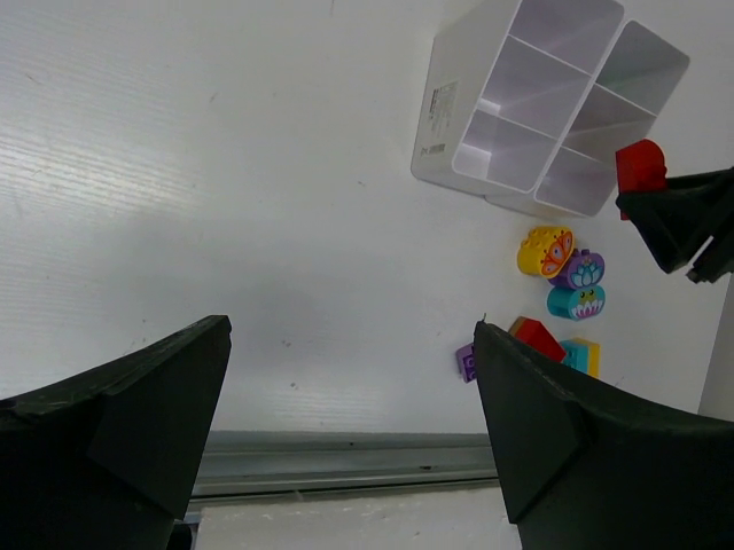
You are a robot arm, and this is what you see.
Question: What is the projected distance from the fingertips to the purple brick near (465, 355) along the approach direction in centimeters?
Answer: 15.9 cm from the fingertips.

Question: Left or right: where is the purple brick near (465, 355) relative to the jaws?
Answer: Should be right.

